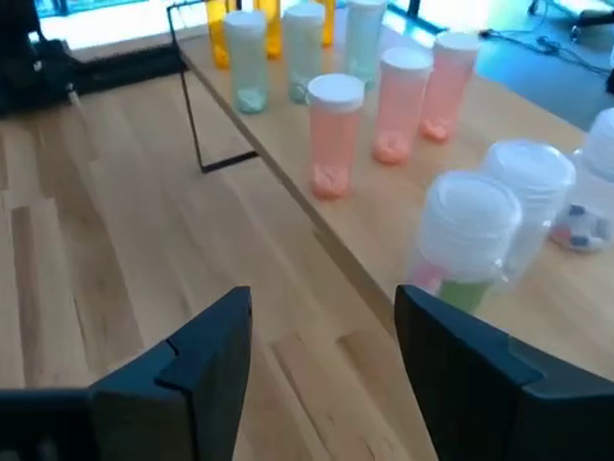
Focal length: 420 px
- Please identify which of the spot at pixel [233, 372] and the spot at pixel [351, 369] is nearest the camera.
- The spot at pixel [233, 372].
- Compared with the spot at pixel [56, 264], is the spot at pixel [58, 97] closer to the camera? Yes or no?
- No.
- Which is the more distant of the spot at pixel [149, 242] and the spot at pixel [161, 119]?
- The spot at pixel [161, 119].
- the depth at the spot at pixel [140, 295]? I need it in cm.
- 35.8 cm.
